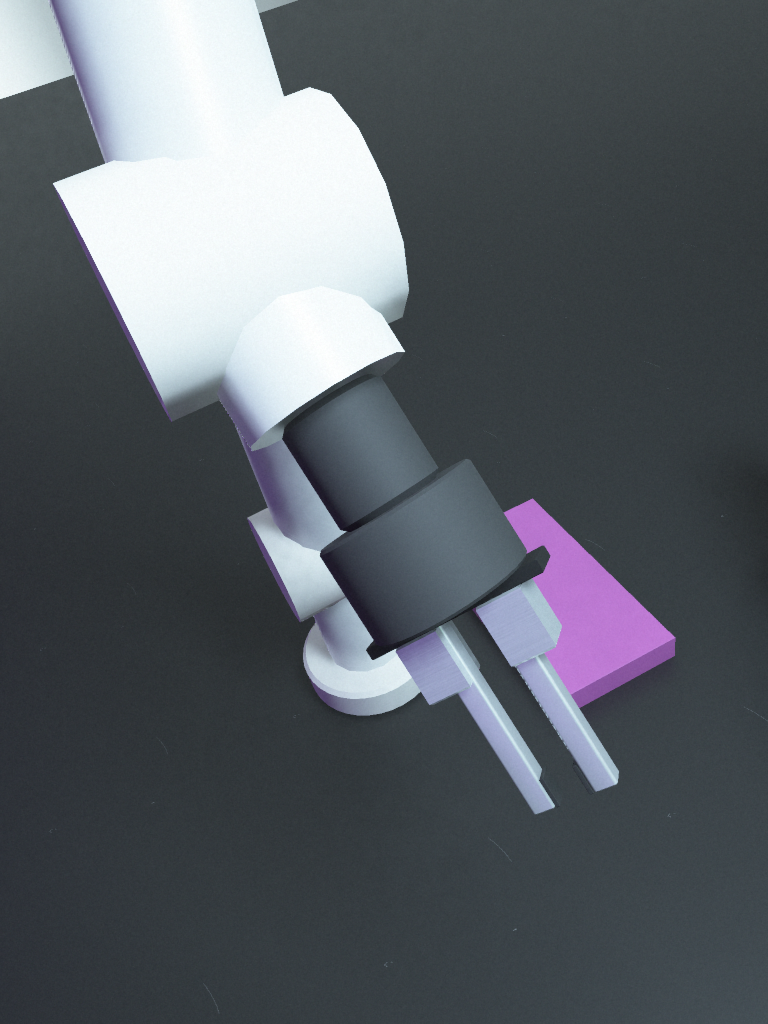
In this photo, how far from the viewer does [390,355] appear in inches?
12.35

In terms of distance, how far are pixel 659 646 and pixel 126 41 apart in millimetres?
610

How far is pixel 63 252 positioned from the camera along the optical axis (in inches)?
76.31

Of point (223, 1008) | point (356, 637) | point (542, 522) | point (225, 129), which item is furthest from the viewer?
point (542, 522)

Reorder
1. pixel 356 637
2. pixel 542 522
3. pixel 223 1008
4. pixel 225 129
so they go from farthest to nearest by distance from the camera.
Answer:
pixel 542 522 → pixel 356 637 → pixel 223 1008 → pixel 225 129

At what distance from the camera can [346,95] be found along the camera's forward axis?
8.015 ft

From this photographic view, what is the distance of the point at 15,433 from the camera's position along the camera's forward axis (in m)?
1.313

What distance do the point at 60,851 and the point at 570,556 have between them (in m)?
0.553

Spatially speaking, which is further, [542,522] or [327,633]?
[542,522]

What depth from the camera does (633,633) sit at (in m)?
0.718

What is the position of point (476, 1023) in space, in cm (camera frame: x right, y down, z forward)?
(6.3, 35.0, 54.5)

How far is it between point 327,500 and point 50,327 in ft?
4.886

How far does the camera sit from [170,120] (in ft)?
0.936

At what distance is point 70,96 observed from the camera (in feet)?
11.361

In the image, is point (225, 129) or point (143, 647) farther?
point (143, 647)

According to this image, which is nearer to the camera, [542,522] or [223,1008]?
[223,1008]

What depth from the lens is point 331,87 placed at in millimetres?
2558

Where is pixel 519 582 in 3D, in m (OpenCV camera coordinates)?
(0.054, 0.028, 0.315)

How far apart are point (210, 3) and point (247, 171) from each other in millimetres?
62

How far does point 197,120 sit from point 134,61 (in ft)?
0.095

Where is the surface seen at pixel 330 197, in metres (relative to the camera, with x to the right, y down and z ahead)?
(-0.020, -0.115, 0.290)

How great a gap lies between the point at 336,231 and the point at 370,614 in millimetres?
147

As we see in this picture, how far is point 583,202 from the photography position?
1488 millimetres
